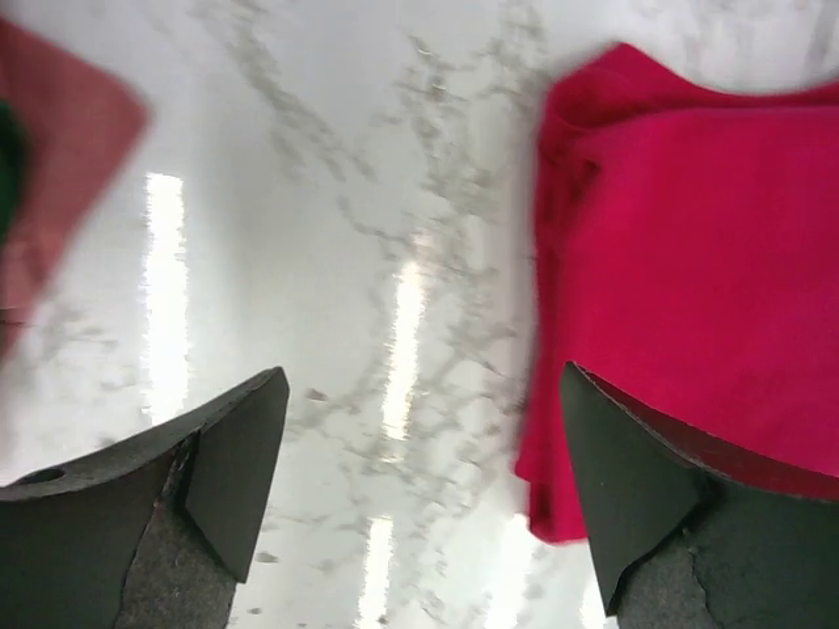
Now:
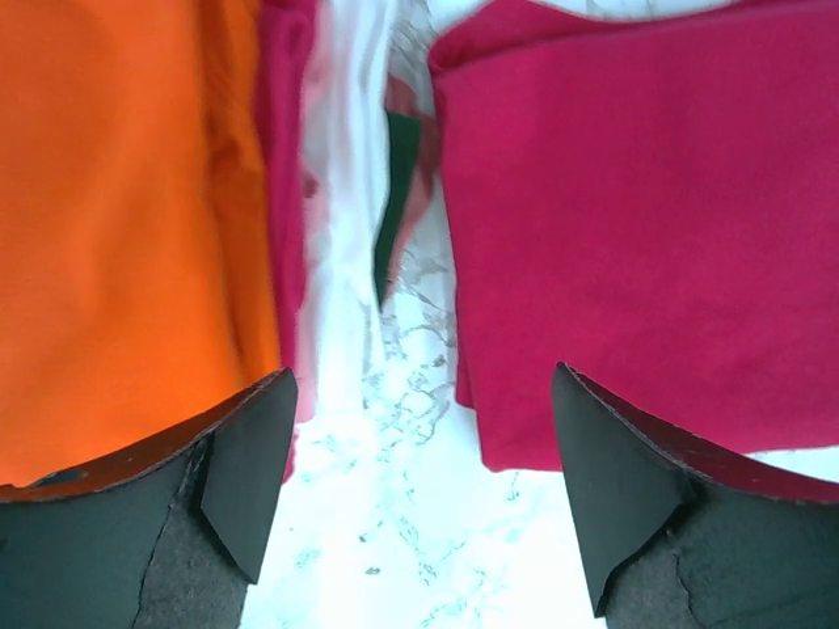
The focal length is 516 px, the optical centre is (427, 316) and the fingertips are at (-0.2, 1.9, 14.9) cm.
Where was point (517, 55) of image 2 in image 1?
[650, 123]
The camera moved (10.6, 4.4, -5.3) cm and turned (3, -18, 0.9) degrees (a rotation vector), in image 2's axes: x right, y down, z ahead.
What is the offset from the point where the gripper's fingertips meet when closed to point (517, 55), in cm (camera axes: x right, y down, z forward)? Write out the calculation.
In image 1: (650, 123)
Lens distortion: small
Corrected for the turn = (650, 123) rotated by (-3, 18, -0.9) degrees = (870, 110)
Disparity in x = 870 − 517 = 353 px
Pixels from centre = 870 − 427 = 443 px
Depth = (focal length × move right − pixels from centre × move ahead) ÷ disparity = (516 × 10.6 − 443 × (-5.3)) ÷ 353 = (5469.6 − (-2347.9)) ÷ 353 = 7817.5 ÷ 353 = 22.1 cm
Right of the camera = (x − centre x) × depth ÷ focal length = (517 − 427) × 22.1 ÷ 516 = 3.9 cm
Down from the camera = (y − centre y) × depth ÷ focal length = (55 − 316) × 22.1 ÷ 516 = -11.2 cm
From the fingertips = (right, down, depth) − fingertips = (3.9, -11.2, 22.1) − (-0.2, 1.9, 14.9) = (4.1, -13.1, 7.2) cm
Would closing now pinch that exact spot? no
